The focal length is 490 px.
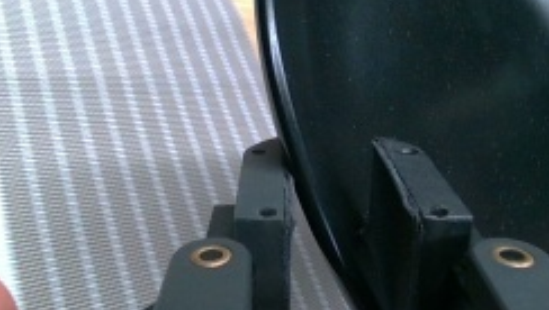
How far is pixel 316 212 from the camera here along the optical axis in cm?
9.5

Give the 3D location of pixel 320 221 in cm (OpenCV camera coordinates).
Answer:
(0.9, 1.3, 9.5)

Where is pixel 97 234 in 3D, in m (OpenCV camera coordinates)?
(-0.071, 0.032, 0.200)

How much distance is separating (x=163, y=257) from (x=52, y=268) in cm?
4.3

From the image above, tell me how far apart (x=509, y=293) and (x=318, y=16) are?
102mm

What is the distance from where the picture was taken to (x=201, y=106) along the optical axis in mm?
262

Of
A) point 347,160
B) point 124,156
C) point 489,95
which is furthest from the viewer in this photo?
point 124,156

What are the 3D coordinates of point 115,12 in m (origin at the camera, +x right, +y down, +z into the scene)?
(-0.085, -0.077, 0.265)

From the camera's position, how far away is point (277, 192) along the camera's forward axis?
8.5 centimetres

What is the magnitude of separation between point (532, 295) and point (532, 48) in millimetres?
189

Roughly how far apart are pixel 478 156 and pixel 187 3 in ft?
0.648

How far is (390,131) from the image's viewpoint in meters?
0.156

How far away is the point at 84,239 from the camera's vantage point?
0.642ft

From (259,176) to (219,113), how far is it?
0.588ft

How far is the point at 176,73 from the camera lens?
0.265 meters

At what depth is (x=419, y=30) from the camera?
18.4cm

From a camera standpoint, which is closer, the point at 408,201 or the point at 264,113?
the point at 408,201

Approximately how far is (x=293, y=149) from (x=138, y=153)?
0.148 metres

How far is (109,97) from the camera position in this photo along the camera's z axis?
236mm

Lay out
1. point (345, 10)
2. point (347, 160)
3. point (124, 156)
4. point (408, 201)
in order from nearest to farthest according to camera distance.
point (408, 201) → point (347, 160) → point (345, 10) → point (124, 156)

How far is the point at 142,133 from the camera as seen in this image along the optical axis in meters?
0.235

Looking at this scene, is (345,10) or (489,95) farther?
(489,95)

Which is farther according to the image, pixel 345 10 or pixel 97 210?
pixel 97 210
